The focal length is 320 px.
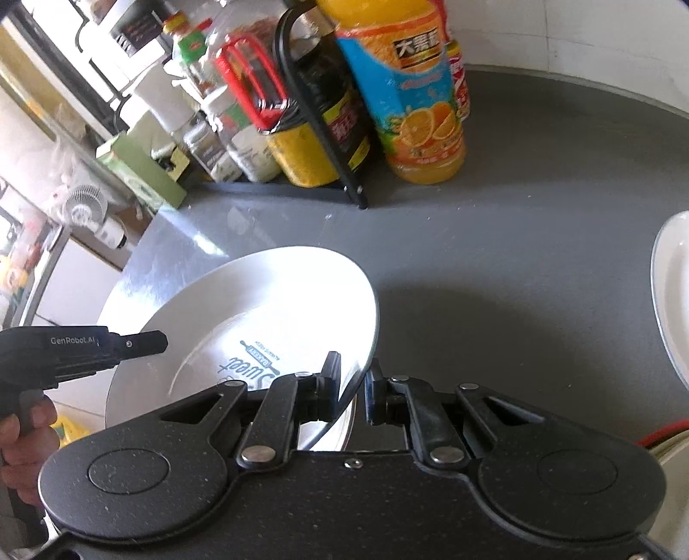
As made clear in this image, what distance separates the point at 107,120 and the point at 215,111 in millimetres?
926

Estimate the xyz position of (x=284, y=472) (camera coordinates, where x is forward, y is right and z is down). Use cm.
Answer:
(5.1, -1.3, 3.5)

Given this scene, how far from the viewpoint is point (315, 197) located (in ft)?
1.15

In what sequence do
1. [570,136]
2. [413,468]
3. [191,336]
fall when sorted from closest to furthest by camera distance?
[413,468]
[191,336]
[570,136]

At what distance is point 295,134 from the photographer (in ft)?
0.87

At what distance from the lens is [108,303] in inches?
18.02

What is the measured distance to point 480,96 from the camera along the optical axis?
334mm

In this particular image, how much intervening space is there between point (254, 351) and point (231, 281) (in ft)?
0.18

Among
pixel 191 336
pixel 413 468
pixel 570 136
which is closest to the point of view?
pixel 413 468

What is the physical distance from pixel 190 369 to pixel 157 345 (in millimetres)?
28

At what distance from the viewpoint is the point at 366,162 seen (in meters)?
0.33

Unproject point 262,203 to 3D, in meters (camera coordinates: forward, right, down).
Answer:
(0.393, -0.119, -0.106)

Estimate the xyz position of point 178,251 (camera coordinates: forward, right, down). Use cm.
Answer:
(42.4, -26.3, -5.0)

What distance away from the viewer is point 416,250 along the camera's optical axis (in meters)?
0.29

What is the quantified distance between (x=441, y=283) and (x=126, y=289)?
0.50 metres

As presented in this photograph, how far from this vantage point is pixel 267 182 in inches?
15.63

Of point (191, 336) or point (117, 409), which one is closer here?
point (117, 409)

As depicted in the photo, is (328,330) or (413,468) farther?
(328,330)

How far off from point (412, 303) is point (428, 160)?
13.4 cm

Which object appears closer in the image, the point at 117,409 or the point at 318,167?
the point at 117,409

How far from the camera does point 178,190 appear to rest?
470 millimetres

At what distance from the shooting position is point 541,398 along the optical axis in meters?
0.20

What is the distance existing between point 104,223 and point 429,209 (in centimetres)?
138.0
